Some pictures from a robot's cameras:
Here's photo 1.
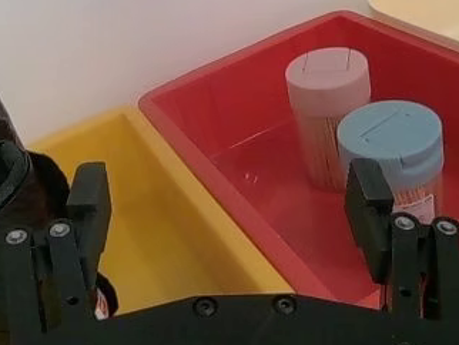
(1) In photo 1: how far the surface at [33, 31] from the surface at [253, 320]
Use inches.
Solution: 12.9 in
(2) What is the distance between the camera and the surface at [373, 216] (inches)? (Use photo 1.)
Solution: 6.4 in
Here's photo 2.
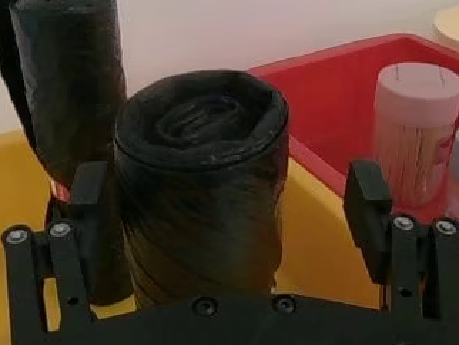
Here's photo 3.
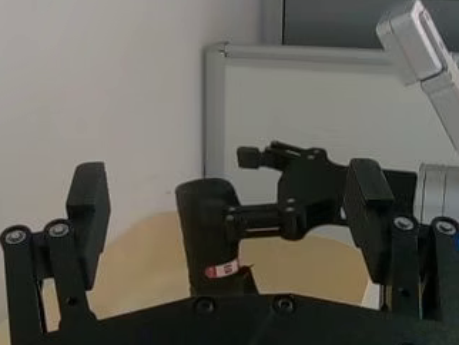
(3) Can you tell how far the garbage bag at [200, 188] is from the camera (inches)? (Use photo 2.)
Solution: 5.6 in
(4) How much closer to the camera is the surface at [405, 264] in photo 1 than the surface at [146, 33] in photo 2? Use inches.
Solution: 9.9 in
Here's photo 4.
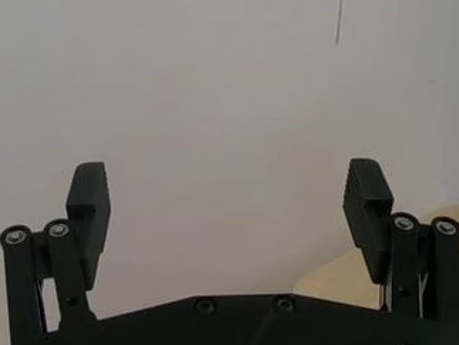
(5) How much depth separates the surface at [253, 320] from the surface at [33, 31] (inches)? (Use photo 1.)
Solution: 10.5 in
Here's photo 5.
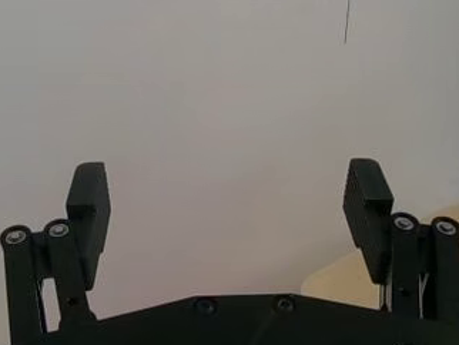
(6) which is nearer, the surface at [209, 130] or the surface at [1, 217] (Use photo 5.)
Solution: the surface at [1, 217]
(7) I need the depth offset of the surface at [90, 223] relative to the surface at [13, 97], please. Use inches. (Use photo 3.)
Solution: -13.4 in
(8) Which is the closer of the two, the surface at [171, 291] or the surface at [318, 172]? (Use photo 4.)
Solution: the surface at [171, 291]
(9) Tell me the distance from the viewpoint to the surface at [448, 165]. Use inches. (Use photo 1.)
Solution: 14.1 in
